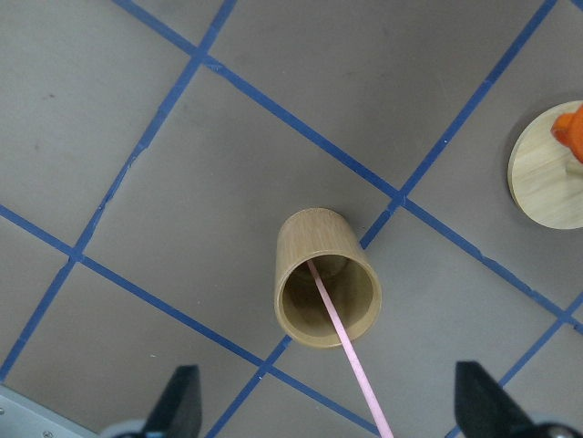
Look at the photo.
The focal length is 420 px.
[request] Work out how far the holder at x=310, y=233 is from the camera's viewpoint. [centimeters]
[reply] Depth: 34.9cm.
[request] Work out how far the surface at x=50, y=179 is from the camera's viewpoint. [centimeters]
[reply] Depth: 41.1cm.
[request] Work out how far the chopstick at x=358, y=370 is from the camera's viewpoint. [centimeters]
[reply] Depth: 29.7cm.
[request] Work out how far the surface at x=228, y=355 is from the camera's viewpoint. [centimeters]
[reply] Depth: 46.6cm.
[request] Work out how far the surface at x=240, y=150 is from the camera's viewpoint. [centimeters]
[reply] Depth: 40.7cm.
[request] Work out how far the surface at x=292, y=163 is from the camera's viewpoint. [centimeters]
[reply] Depth: 41.1cm.
